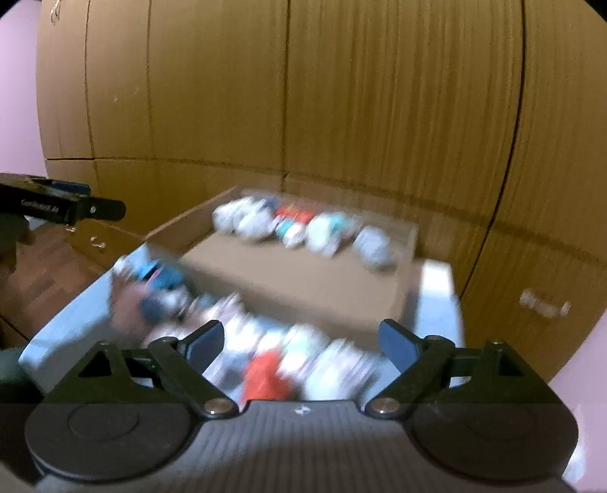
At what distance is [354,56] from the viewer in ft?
0.911

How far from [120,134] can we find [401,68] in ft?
2.001

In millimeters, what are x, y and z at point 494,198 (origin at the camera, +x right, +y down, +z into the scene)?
(242, -78, 287)

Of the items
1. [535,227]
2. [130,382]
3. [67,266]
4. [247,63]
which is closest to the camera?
[130,382]

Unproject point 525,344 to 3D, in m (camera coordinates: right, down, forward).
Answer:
(0.378, 0.138, 0.348)

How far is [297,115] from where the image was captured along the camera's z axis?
1.155 ft

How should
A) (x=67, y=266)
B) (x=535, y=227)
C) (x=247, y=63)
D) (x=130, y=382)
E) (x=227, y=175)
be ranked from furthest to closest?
(x=67, y=266) → (x=227, y=175) → (x=247, y=63) → (x=535, y=227) → (x=130, y=382)

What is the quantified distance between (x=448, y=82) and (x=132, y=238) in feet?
2.647

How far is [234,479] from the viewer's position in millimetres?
39

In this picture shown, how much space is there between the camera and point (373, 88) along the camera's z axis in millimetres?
292

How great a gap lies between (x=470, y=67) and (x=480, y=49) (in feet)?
0.100

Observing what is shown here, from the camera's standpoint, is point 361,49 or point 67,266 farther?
point 67,266

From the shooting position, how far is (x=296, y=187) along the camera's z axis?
0.407 m

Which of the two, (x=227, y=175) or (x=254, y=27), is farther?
(x=227, y=175)

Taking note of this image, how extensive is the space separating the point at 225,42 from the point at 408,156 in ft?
1.076

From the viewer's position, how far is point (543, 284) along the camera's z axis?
0.291 metres

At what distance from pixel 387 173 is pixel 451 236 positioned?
0.120 metres

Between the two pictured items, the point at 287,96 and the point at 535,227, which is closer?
the point at 535,227

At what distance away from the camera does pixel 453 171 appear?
0.300 m

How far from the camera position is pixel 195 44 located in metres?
0.352

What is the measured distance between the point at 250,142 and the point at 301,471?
1.423 feet

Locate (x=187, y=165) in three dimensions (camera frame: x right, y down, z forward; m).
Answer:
(-0.210, -0.181, 0.485)

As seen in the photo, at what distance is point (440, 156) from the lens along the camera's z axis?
29.9 cm
